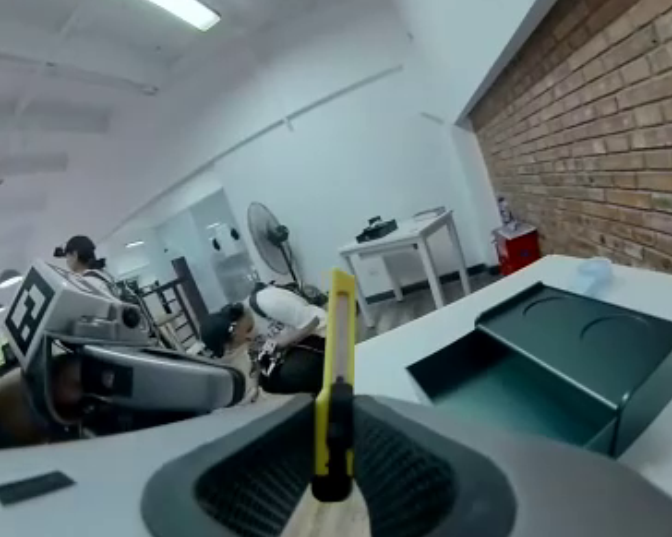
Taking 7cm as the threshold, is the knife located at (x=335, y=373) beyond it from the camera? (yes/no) Yes.
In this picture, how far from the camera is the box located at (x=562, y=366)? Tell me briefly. 23cm from the camera.
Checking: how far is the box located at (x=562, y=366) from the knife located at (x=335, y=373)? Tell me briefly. 27cm
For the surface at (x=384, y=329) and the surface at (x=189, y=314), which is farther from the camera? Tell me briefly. The surface at (x=189, y=314), by depth.
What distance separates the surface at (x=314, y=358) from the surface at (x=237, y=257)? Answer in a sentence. The distance is about 217cm.
